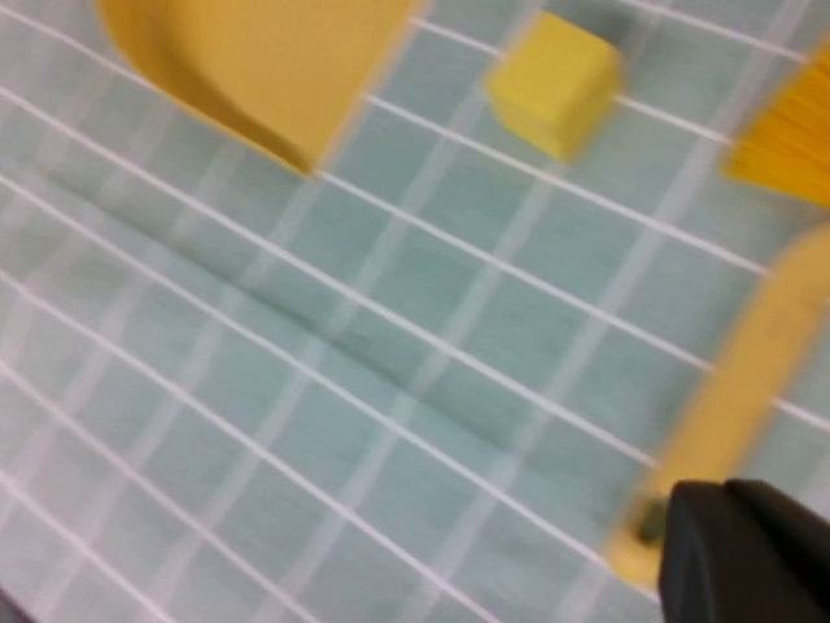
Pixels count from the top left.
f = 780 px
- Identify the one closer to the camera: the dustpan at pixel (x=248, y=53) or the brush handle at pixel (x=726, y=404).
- The brush handle.
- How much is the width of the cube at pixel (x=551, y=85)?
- 4.4 cm.
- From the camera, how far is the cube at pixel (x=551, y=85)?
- 28.2 cm.
